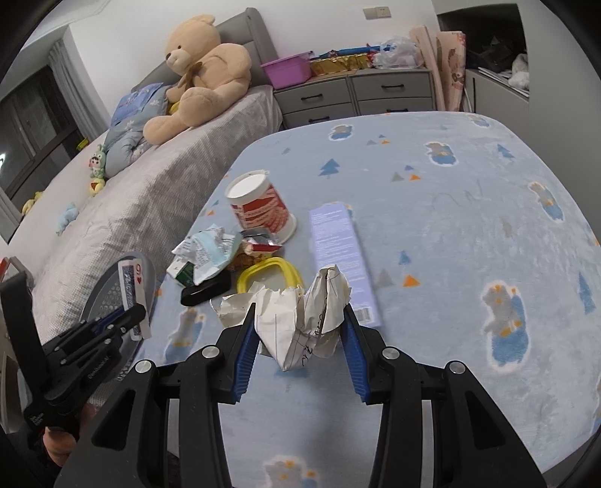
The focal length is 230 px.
Say whether the crumpled white paper ball at pixel (301, 319) is located less than 23 cm from the camera that shot this.
Answer: Yes.
What is the depth separation between the point at (156, 258) and the point at (206, 91), the farther of the two?
Answer: 17.0 cm.
Which object lies further away from the lens, the point at (138, 241) or the long lilac box at pixel (340, 255)?
Answer: The point at (138, 241).
Nearer to camera: the point at (325, 63), or the point at (378, 229)?
Answer: The point at (378, 229).
Checking: how far is the point at (363, 275) from my camera right now?
Answer: 18.8 cm.
Camera distance of the point at (185, 354)?
Answer: 22.4 cm.
